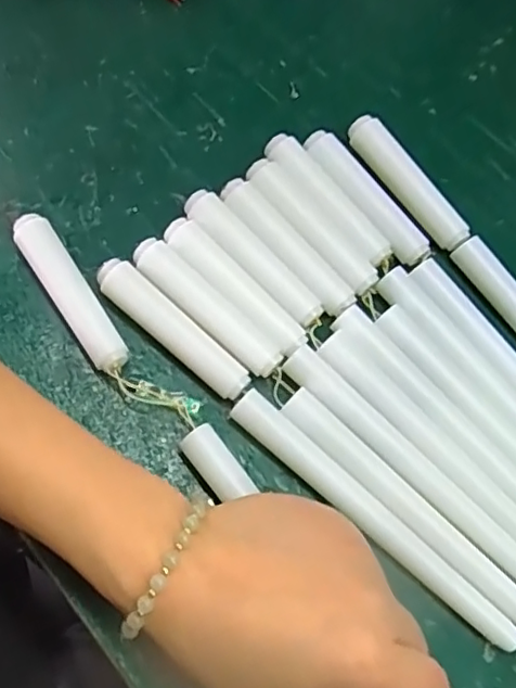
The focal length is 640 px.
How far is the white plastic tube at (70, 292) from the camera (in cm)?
31.2
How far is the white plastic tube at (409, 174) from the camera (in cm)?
34.5
